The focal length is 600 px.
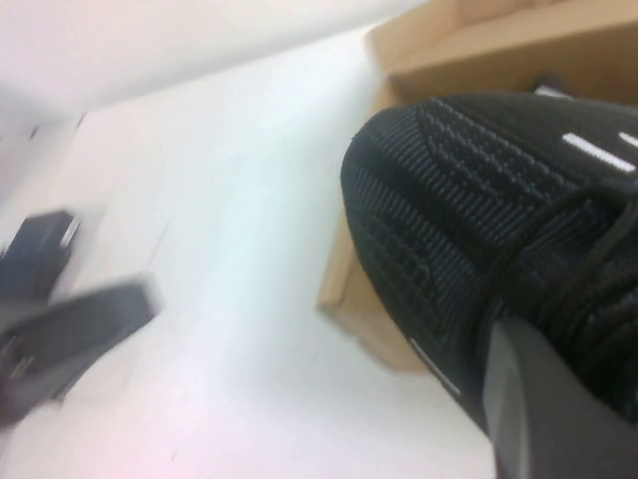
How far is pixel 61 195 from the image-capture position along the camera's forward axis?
1029 millimetres

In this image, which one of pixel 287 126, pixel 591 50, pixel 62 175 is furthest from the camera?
pixel 62 175

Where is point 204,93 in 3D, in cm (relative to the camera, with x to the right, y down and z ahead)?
(-16.5, -23.8, 93.8)

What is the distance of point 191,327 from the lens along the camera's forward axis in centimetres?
68.2

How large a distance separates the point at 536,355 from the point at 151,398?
0.618 metres

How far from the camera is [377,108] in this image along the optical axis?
19.83 inches

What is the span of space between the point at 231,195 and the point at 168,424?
0.293m

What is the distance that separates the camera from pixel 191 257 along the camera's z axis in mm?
747

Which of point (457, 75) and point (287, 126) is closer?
point (457, 75)

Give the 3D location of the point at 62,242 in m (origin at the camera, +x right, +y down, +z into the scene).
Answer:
(-0.339, -0.004, 0.825)

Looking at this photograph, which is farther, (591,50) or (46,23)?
(46,23)

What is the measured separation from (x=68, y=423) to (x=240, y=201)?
333mm

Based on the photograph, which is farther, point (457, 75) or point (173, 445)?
point (173, 445)

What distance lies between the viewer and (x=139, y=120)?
1.012 metres

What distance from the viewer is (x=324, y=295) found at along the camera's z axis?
0.435 metres

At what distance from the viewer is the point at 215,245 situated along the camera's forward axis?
735 millimetres

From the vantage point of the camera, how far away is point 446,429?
46.6cm

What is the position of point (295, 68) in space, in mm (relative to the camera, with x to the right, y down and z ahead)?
(-21, -248, 838)

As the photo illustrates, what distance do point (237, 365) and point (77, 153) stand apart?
0.644 m

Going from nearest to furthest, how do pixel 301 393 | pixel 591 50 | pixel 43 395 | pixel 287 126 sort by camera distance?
1. pixel 43 395
2. pixel 591 50
3. pixel 301 393
4. pixel 287 126

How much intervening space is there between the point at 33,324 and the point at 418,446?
0.302 metres

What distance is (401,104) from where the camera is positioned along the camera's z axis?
510 millimetres

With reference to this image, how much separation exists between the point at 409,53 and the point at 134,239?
0.477 meters
